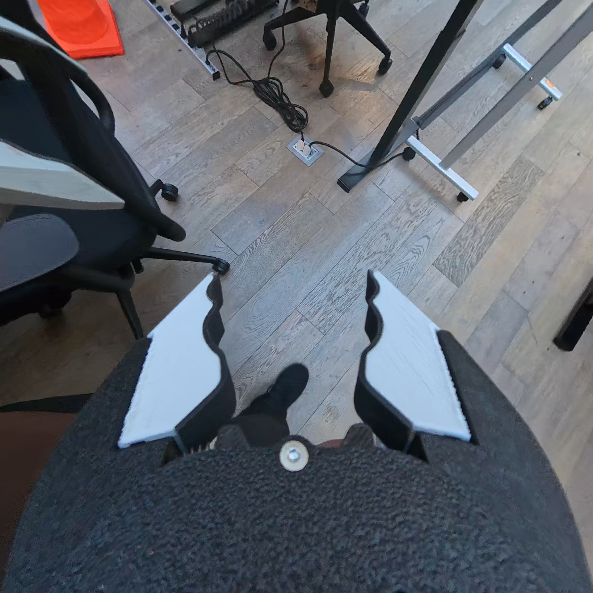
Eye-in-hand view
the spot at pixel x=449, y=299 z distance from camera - 114.8 centimeters
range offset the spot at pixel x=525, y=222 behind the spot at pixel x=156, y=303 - 30.1 centimeters
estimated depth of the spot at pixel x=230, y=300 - 102.3 centimeters
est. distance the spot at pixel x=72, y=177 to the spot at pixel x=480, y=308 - 142.1 centimeters
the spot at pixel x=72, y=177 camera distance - 11.7 centimeters
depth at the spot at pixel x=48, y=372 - 88.7 centimeters
